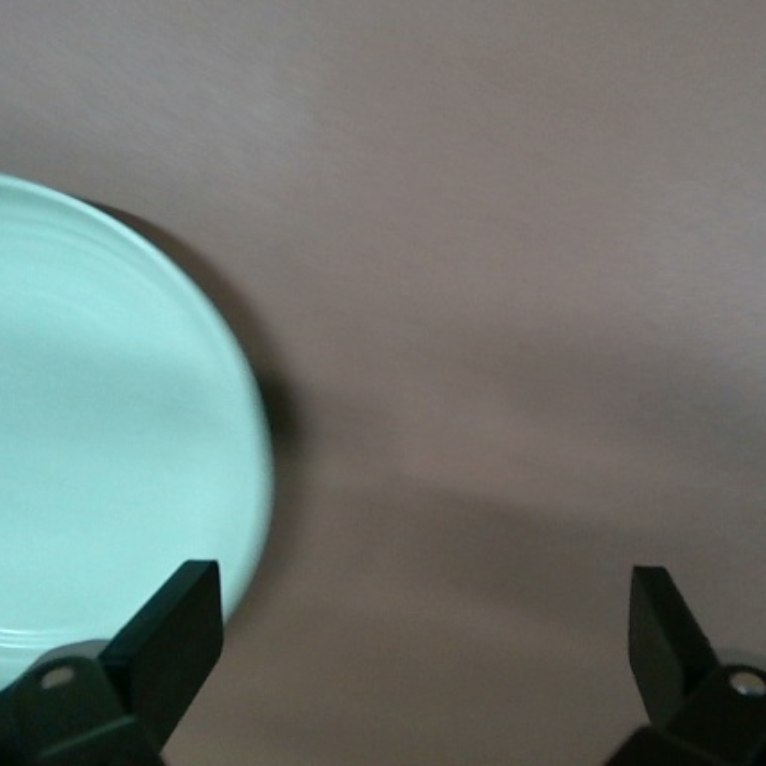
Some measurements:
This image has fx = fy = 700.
Counting only the direction the gripper points, the plate seen at (54, 424) is ahead of the jaw tips by 9.5cm.
In the plane normal to the approach direction, the tool must move to align with the plate seen at (54, 424) by 14.5cm left and 2.4cm up.
